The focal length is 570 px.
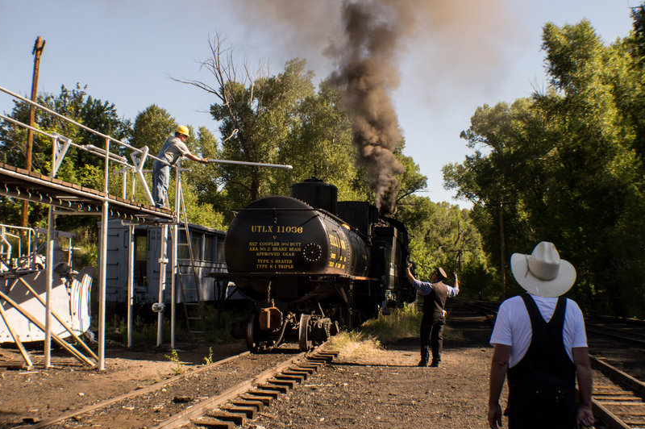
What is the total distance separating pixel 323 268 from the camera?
11046mm

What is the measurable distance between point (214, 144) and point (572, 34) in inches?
1194

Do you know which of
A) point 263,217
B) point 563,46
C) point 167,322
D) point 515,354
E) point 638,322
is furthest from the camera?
point 563,46

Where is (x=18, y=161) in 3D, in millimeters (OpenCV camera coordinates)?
(-19026, -3311, 35306)

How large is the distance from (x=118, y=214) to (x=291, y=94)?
27.8 metres

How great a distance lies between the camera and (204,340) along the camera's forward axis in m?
13.7

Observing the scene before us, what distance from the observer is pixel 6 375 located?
8759 mm

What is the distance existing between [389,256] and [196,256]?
5812mm

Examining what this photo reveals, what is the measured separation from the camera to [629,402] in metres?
7.94

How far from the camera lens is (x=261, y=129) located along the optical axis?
36982mm

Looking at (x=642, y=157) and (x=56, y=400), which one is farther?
(x=642, y=157)

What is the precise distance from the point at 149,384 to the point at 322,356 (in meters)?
3.84

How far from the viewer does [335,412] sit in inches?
273

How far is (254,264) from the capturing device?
444 inches

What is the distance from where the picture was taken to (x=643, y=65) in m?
24.5

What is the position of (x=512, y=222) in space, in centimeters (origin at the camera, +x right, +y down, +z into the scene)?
(1503, 61, 4614)

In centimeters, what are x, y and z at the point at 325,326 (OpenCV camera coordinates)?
(6, 234, 1206)

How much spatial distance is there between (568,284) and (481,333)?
49.6 feet

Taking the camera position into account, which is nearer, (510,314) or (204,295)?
(510,314)

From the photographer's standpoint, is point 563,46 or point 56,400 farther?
point 563,46

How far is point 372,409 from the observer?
7212 millimetres

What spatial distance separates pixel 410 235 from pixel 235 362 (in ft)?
126

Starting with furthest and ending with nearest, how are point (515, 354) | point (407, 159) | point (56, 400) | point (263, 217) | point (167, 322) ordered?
point (407, 159), point (167, 322), point (263, 217), point (56, 400), point (515, 354)
